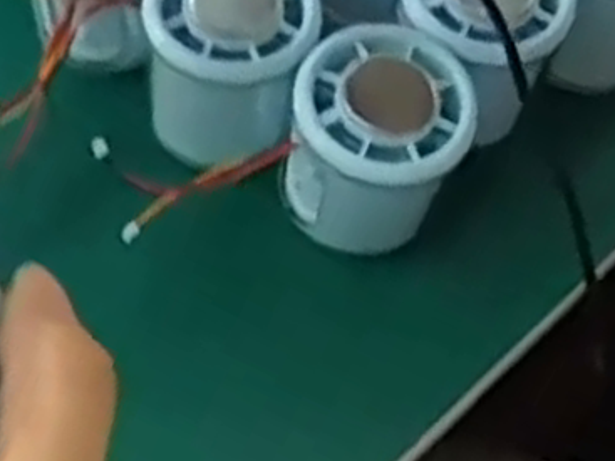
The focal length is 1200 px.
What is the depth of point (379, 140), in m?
0.37
